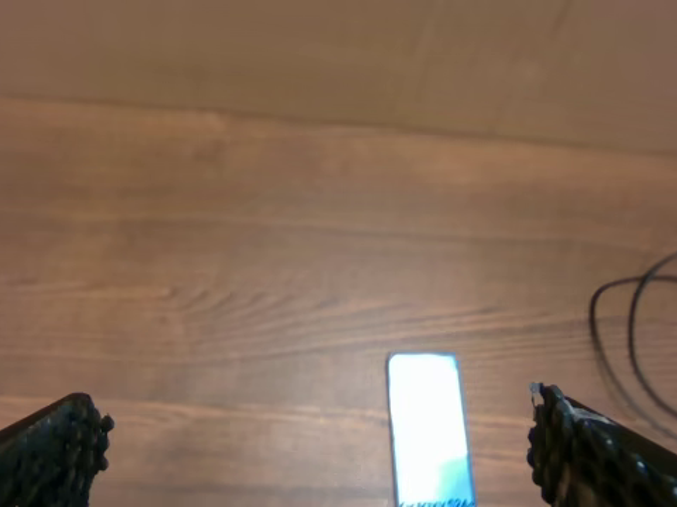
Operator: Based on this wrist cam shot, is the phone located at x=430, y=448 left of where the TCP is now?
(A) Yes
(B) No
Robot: (B) No
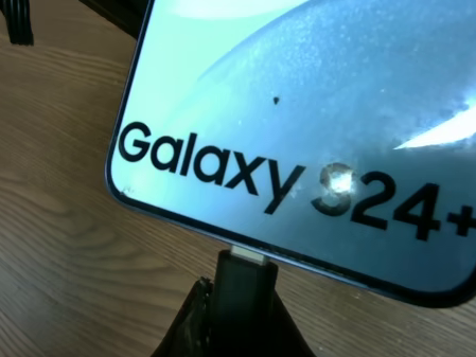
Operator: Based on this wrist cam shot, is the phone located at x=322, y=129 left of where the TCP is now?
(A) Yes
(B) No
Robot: (B) No
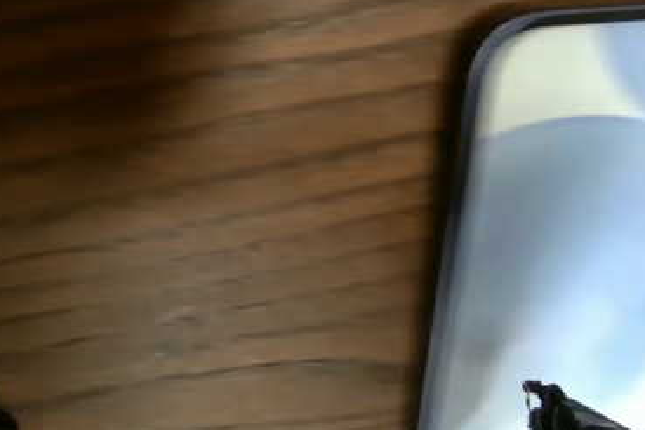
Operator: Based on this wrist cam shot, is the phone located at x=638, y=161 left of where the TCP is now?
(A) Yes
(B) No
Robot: (B) No
